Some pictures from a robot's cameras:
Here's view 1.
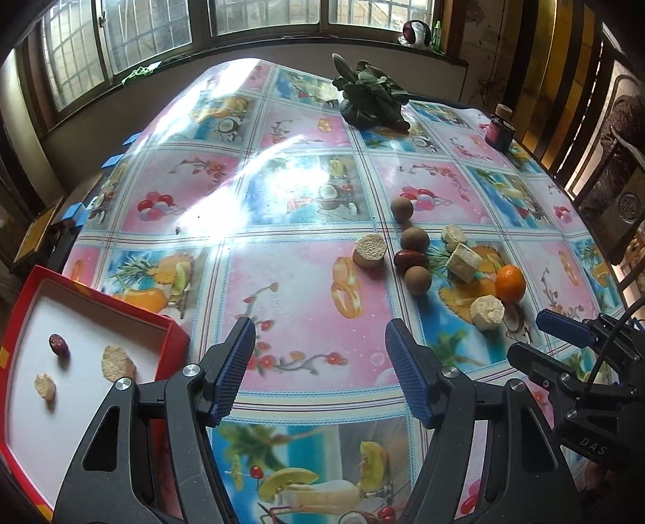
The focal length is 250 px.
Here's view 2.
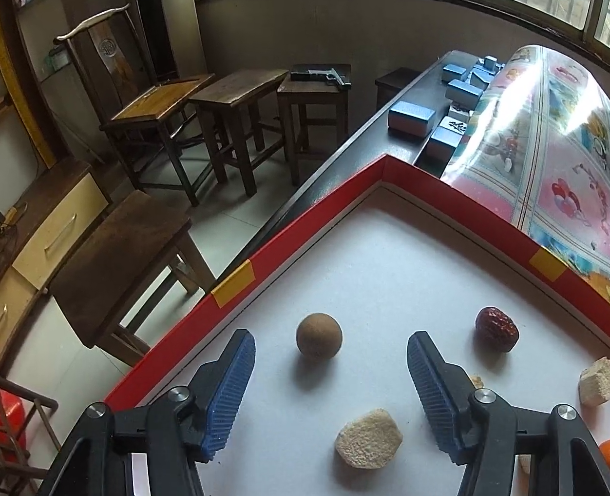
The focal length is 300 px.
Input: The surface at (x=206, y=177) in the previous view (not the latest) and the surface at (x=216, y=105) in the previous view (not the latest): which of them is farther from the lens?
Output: As for the surface at (x=206, y=177) in the previous view (not the latest) and the surface at (x=216, y=105) in the previous view (not the latest), the farther away is the surface at (x=216, y=105) in the previous view (not the latest).
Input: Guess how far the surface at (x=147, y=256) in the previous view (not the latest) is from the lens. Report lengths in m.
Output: Looking through the camera, the surface at (x=147, y=256) in the previous view (not the latest) is about 0.208 meters away.
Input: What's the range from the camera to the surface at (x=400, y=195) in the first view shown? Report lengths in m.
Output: The surface at (x=400, y=195) in the first view shown has a depth from the camera of 0.253 meters.
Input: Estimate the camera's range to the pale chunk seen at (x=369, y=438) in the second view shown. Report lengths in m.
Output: The pale chunk seen at (x=369, y=438) in the second view shown has a depth from the camera of 0.101 meters.
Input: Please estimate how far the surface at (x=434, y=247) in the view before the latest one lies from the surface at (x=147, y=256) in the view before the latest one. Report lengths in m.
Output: The surface at (x=434, y=247) in the view before the latest one and the surface at (x=147, y=256) in the view before the latest one sit about 0.281 meters from each other.
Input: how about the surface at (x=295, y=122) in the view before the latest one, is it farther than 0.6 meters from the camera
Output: nope
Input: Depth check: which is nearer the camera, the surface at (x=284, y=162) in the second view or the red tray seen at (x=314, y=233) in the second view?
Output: Of the surface at (x=284, y=162) in the second view and the red tray seen at (x=314, y=233) in the second view, the one in front from the camera's view is the red tray seen at (x=314, y=233) in the second view.
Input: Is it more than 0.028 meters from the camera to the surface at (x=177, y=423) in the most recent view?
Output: yep
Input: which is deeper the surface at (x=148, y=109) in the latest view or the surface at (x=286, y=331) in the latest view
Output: Seen from the camera, of the surface at (x=148, y=109) in the latest view and the surface at (x=286, y=331) in the latest view the further one is the surface at (x=148, y=109) in the latest view.
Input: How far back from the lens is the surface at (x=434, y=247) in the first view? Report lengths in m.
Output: The camera's distance to the surface at (x=434, y=247) in the first view comes out to 0.214 meters.
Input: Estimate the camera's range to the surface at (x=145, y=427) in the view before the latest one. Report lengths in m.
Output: The surface at (x=145, y=427) in the view before the latest one has a depth from the camera of 0.055 meters.
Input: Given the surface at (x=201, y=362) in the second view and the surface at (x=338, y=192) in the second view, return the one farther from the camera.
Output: Of the surface at (x=201, y=362) in the second view and the surface at (x=338, y=192) in the second view, the more remote from the camera is the surface at (x=338, y=192) in the second view.
